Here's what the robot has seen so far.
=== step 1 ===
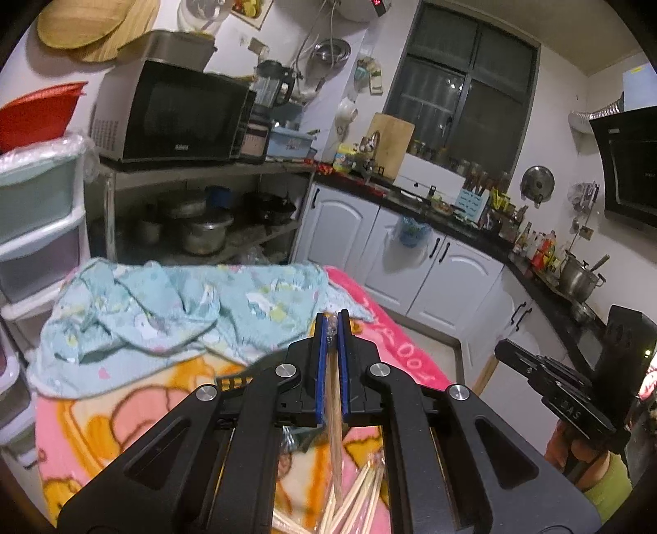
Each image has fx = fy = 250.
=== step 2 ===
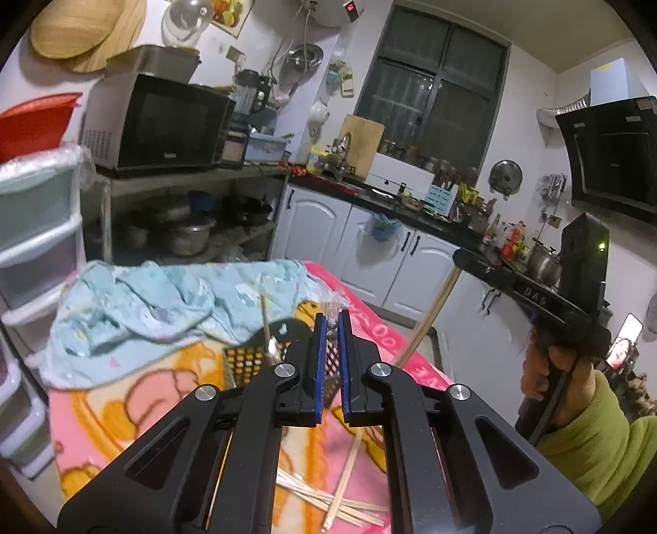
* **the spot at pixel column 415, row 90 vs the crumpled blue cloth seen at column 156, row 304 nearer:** crumpled blue cloth seen at column 156, row 304
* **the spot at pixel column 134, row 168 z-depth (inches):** 19.5
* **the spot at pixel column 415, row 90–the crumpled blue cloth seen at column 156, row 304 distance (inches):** 92.2
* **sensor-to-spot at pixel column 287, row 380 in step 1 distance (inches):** 2.9
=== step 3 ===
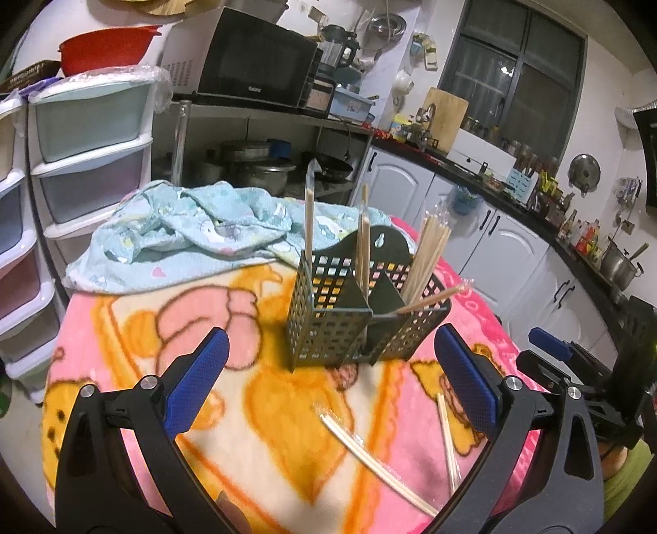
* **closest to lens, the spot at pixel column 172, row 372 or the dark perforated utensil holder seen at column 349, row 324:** spot at pixel column 172, row 372
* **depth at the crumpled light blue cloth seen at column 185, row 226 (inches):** 14.4
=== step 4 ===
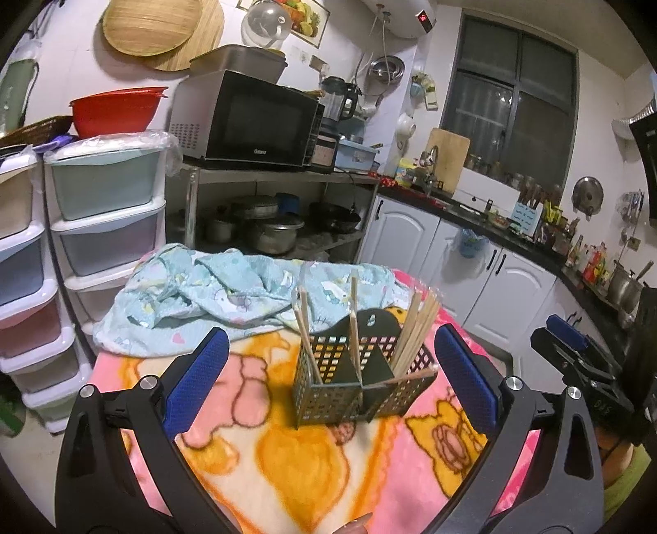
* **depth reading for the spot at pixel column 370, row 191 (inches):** 60.3
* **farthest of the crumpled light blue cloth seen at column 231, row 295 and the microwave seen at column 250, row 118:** microwave
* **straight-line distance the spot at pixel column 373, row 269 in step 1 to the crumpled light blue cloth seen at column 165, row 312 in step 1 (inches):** 51.2
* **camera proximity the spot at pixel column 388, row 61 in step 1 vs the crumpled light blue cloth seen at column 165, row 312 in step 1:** crumpled light blue cloth seen at column 165, row 312 in step 1
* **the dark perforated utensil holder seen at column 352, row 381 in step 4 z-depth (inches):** 11.2
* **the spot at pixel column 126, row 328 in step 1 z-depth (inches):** 12.4
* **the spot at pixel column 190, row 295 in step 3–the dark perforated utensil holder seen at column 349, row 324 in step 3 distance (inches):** 8.9
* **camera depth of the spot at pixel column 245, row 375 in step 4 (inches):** 13.7
